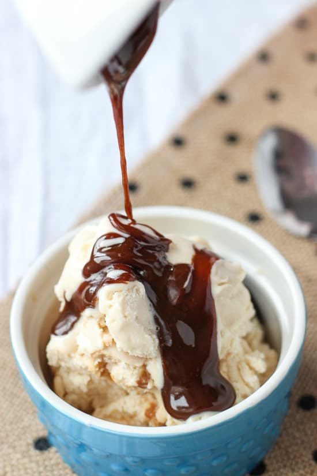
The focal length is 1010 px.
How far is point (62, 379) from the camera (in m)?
0.317
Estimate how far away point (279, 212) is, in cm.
41.8
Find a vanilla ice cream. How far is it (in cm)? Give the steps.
Pixel: (131, 340)
Edges: (46, 347), (263, 330)
Apparent size = sqrt((263 - 46)**2 + (347 - 330)**2) = 218 px
True size ~ 6.7 cm
Depth = focal length * true size / apparent size = 1010 * 6.7 / 218 = 31.0 cm
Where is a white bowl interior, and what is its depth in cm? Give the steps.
Pixel: (184, 223)
Edges: (13, 306), (297, 283)
Apparent size = sqrt((297 - 13)**2 + (306 - 283)**2) = 285 px
True size ~ 9.4 cm
Depth = focal length * true size / apparent size = 1010 * 9.4 / 285 = 33.3 cm
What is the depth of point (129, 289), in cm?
29.6
